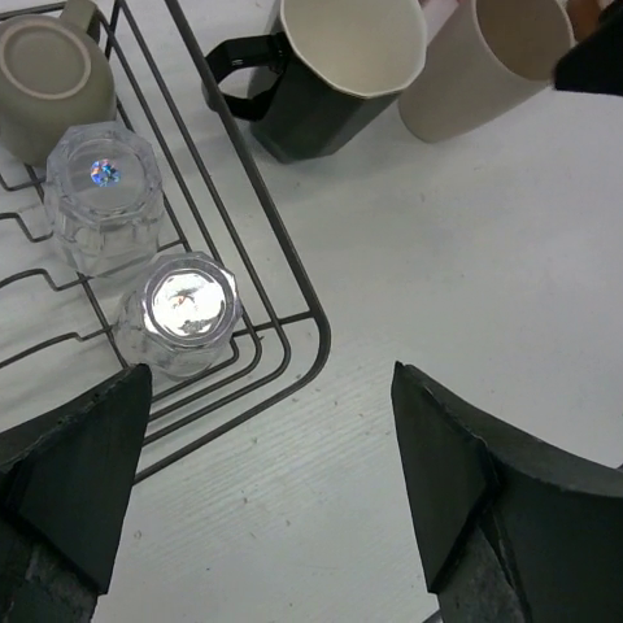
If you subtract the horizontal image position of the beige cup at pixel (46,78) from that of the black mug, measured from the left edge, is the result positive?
Yes.

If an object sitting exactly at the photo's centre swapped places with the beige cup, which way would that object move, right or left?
Left.

